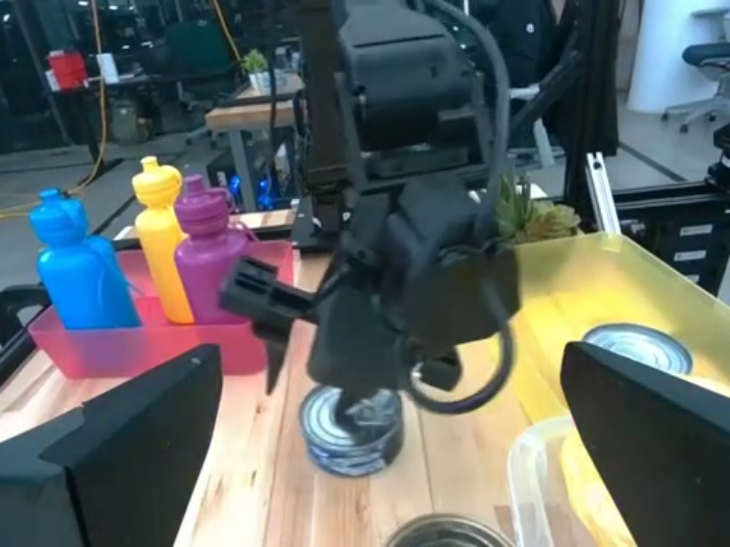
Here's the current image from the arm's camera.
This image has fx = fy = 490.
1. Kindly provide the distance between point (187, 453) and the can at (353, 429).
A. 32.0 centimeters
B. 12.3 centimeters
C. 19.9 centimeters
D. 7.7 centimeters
A.
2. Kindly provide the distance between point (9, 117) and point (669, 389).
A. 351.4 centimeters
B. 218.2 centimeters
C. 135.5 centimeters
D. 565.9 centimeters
D.
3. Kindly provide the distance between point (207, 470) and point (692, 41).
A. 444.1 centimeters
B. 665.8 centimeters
A.
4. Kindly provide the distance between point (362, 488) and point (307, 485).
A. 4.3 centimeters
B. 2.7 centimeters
A.
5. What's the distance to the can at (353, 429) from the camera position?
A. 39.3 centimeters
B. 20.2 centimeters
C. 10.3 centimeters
A.
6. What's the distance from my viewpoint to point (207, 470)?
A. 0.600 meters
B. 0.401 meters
B.
